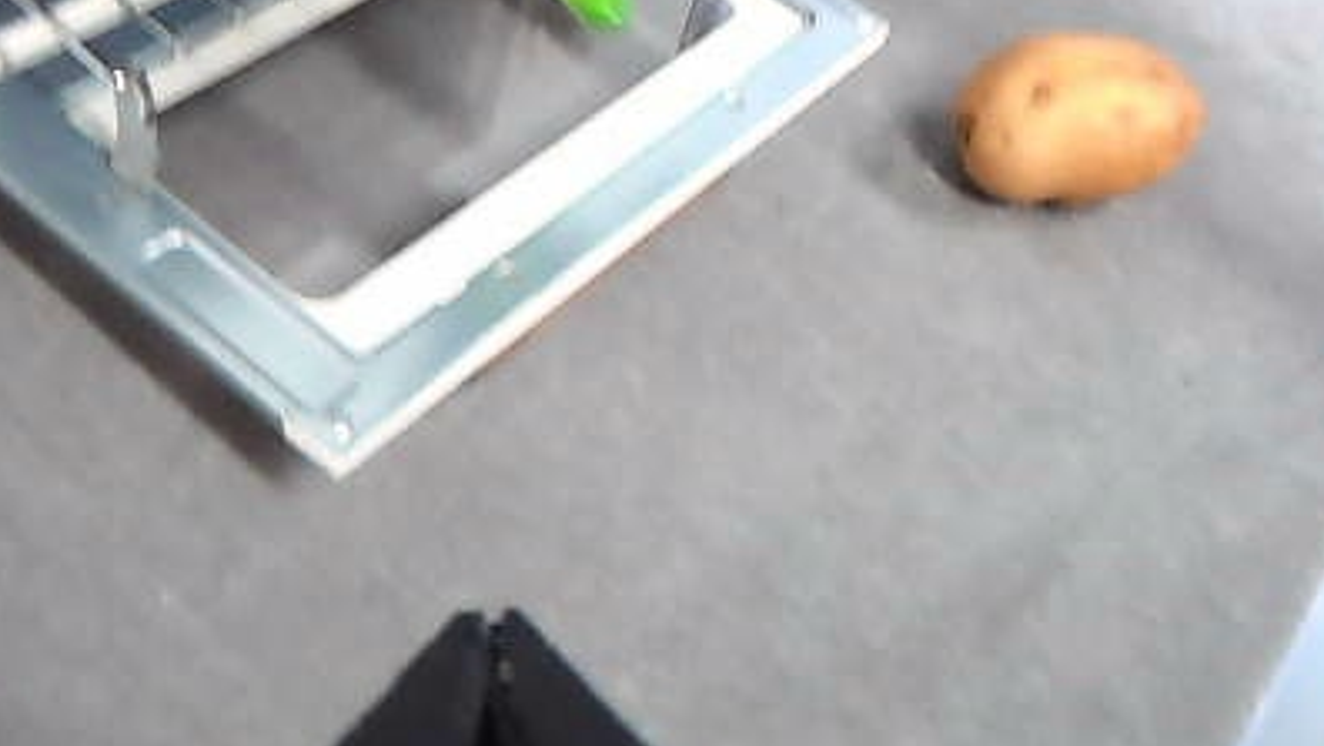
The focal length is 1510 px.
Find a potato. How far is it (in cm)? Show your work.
Pixel: (1074, 118)
Endpoints: (954, 118), (1205, 118)
Size in pixels = 1205 - 954 = 251 px
Real size ~ 9.1 cm
Distance from the camera = focal length * real size / size in pixels = 1510 * 9.1 / 251 = 54.7 cm
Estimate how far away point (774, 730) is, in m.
0.417
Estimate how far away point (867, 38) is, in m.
0.540
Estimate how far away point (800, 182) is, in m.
0.557
